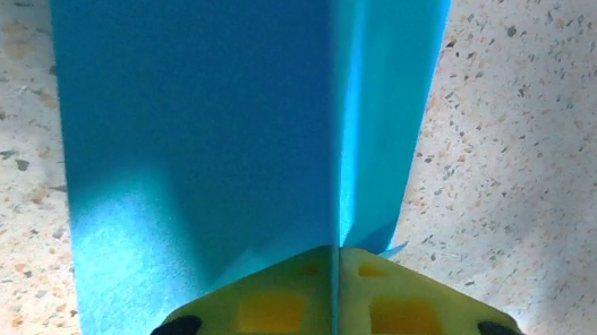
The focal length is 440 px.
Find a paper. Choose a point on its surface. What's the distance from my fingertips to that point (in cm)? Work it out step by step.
Where the fingertips would meet: at (337, 272), depth ≈ 9.3 cm
Paper: at (218, 67), depth ≈ 9.6 cm
Ahead = object depth - fingertip depth = 9.6 - 9.3 = 0.3 cm
Right of the fingertips ≈ -2.6 cm
Down from the fingertips ≈ -4.4 cm
Straight-line distance = √(ahead² + right² + down²) = √(0.3² + (-2.6)² + (-4.4)²) = 5.1 cm
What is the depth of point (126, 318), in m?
0.115
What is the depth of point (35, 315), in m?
0.103
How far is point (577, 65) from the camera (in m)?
0.154
